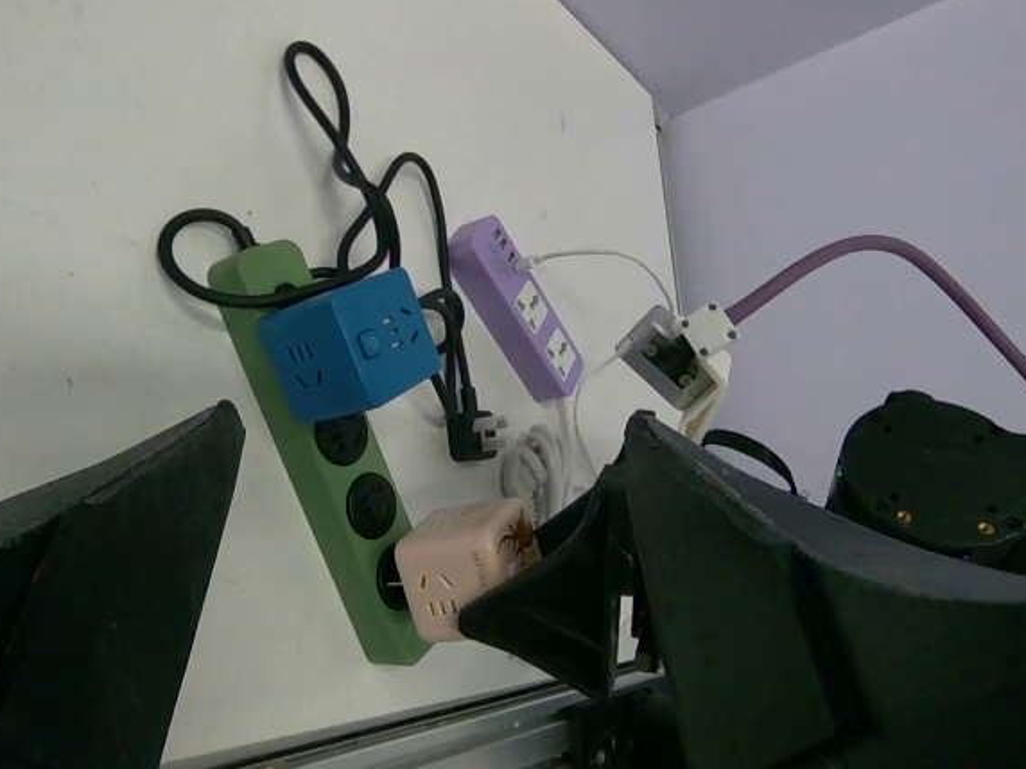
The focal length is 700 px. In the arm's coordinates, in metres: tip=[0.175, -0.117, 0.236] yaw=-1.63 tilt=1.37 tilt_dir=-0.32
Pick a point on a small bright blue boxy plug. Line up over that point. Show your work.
Small bright blue boxy plug: pixel (347, 348)
Spot straight below the gripper: (16, 507)
Gap right in the picture ≈ 0.094 m
Gap up in the picture ≈ 0.077 m
Picture right, in the arm's axes = (cos(yaw), sin(yaw)) = (cos(-1.63), sin(-1.63)) = (-0.059, -0.998)
Picture up, in the arm's axes = (-sin(yaw), cos(yaw)) = (0.998, -0.059)
Move = gap right × picture right + gap up × picture up = 0.094 × (-0.059, -0.998) + 0.077 × (0.998, -0.059) = (0.071, -0.098) m
Target = tip + move = (0.175, -0.117) + (0.071, -0.098) = (0.246, -0.215) m
Length of the move = √(0.071² + (-0.098)²) = 0.121 m
Lined up before the move (within 0.02 m)? 0.121 ≥ 0.02, so no
